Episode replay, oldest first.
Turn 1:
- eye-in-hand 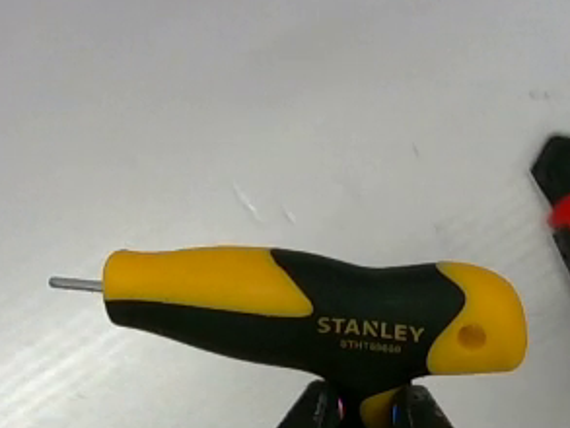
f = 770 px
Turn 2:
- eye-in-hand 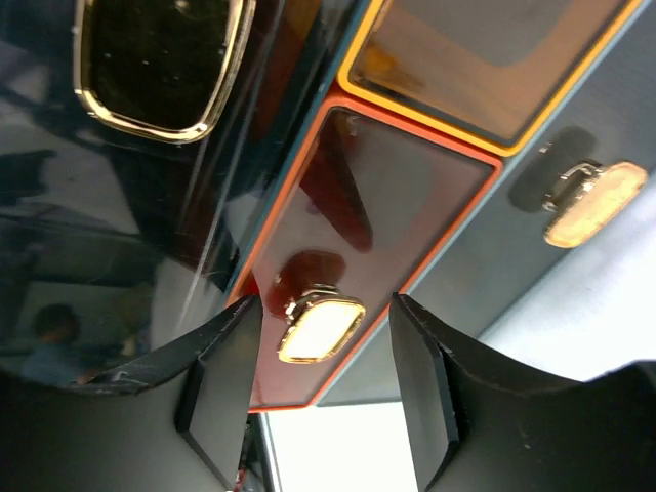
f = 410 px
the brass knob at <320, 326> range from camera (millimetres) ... 157
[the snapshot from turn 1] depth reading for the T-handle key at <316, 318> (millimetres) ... 124
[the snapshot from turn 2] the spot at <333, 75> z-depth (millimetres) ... 99
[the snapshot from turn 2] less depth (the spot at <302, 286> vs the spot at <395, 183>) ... spot at <395, 183>
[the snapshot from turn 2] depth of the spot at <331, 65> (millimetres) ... 97
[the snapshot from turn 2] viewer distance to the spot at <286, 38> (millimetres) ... 90
